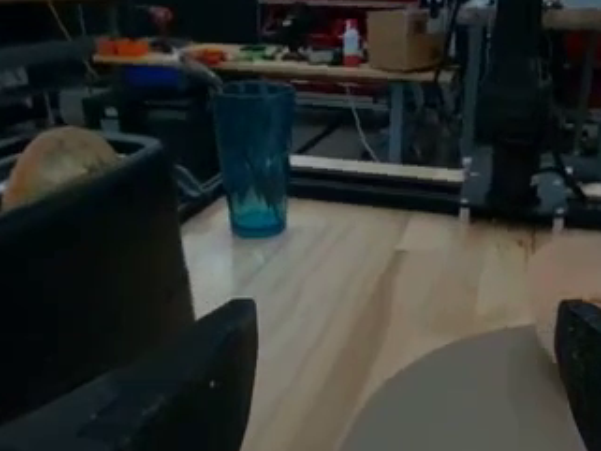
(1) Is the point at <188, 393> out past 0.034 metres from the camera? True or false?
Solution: true
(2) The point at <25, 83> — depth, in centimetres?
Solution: ~382 centimetres
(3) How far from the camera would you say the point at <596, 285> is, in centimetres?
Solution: ~48 centimetres
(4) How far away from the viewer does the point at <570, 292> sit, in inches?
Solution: ~19 inches
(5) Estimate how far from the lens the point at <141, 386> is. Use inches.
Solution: ~3 inches
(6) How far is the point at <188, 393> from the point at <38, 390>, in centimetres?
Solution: ~29 centimetres
